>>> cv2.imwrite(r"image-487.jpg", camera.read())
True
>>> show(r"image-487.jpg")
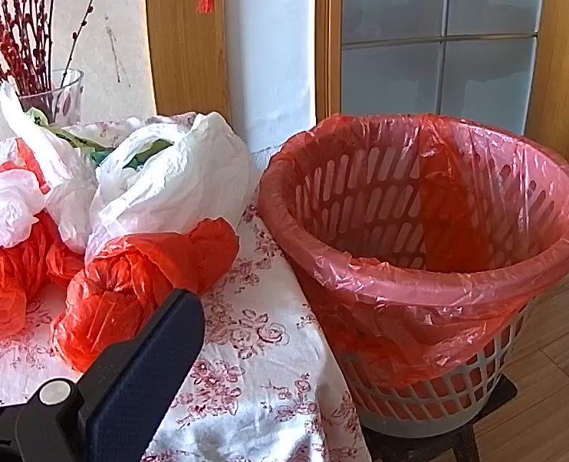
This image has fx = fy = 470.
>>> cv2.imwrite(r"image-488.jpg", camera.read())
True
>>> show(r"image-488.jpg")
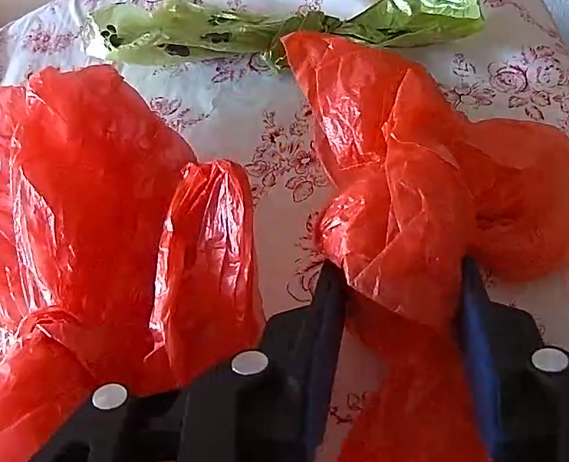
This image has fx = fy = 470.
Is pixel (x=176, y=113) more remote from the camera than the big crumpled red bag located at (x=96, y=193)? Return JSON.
{"estimate": true}
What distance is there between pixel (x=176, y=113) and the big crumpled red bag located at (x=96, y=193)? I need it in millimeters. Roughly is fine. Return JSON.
{"estimate_mm": 83}
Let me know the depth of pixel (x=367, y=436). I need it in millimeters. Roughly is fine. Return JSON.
{"estimate_mm": 102}
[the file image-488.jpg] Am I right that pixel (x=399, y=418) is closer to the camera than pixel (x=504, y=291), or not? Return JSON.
{"estimate": true}
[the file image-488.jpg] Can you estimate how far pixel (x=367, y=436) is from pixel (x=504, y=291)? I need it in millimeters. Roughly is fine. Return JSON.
{"estimate_mm": 62}
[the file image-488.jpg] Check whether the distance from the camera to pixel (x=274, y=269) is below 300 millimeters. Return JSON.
{"estimate": true}
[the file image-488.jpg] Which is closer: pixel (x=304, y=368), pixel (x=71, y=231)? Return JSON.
{"estimate": "pixel (x=304, y=368)"}
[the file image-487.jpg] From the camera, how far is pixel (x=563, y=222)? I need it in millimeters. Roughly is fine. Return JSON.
{"estimate_mm": 337}
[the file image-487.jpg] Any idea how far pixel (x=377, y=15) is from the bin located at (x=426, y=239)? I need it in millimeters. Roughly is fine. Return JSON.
{"estimate_mm": 971}
